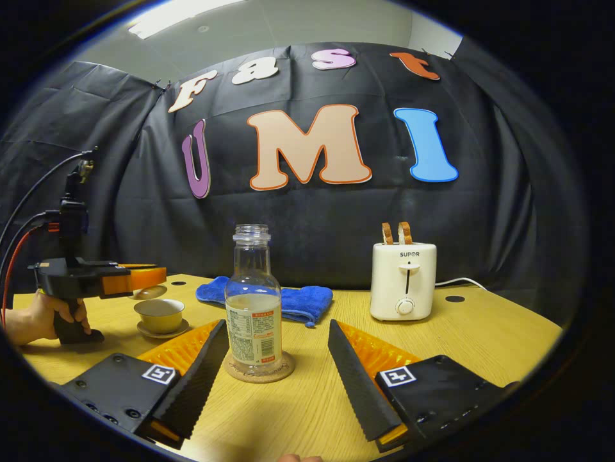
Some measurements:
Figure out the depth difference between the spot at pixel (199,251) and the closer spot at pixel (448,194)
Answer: 18.6 cm
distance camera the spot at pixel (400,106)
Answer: 56.3 cm
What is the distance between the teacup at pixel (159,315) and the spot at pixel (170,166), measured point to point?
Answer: 81.3 cm
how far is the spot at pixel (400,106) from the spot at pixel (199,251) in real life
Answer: 100.1 cm
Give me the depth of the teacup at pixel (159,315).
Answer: 25.6 cm
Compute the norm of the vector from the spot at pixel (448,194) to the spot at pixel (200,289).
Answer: 82.7 cm
